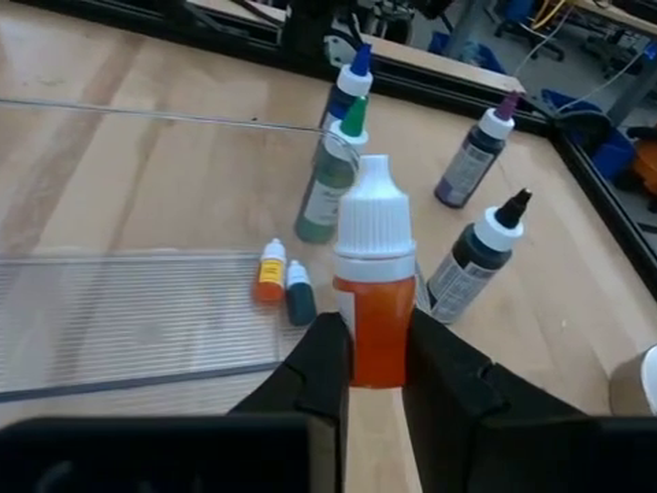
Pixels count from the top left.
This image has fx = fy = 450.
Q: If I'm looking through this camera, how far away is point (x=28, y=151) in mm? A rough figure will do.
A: 334 mm
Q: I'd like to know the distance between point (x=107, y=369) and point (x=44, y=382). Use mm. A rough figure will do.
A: 30 mm
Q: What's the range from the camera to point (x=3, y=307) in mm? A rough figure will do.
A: 248 mm
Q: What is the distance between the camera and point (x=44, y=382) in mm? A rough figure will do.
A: 228 mm
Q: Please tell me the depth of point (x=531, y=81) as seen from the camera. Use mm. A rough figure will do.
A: 3215 mm
